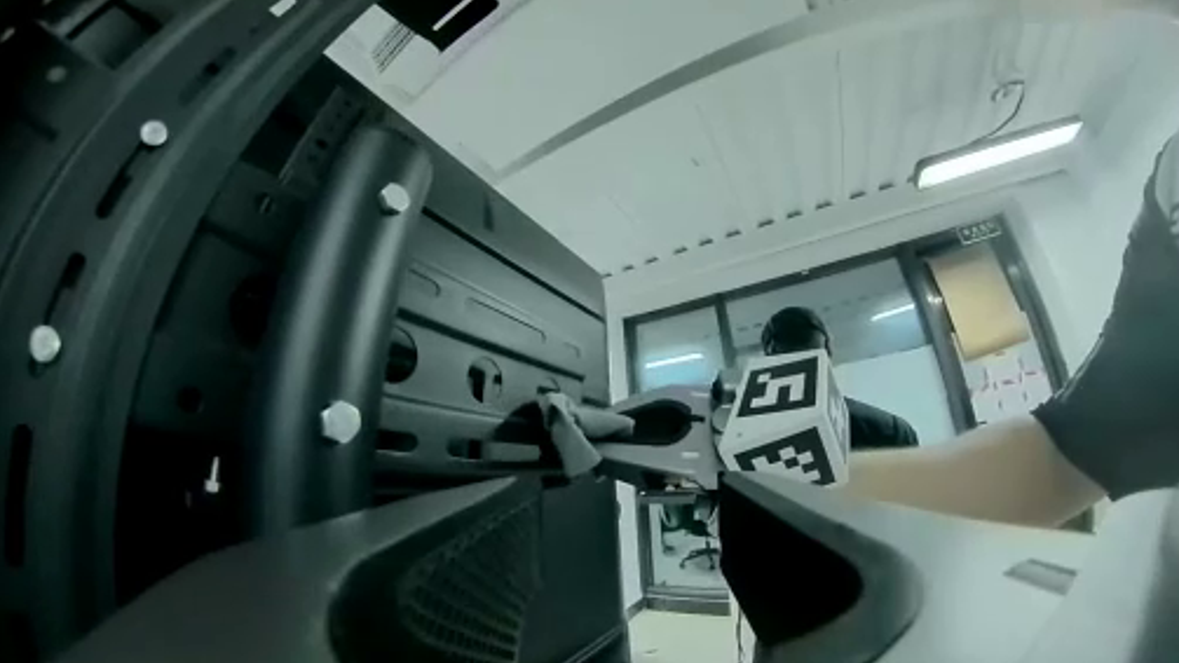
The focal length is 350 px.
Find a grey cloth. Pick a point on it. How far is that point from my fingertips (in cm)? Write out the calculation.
Where the fingertips would meet: at (656, 471), depth ≈ 11.0 cm
Grey cloth: at (573, 425), depth ≈ 26.3 cm
Ahead = object depth - fingertip depth = 26.3 - 11.0 = 15.3 cm
Right of the fingertips ≈ -5.3 cm
Down from the fingertips ≈ 3.6 cm
Distance = sqrt(ahead^2 + right^2 + down^2) = sqrt(15.3^2 + (-5.3)^2 + 3.6^2) = 16.6 cm
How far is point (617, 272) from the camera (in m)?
3.36
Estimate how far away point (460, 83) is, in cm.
112.9
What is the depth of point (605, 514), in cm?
44.6
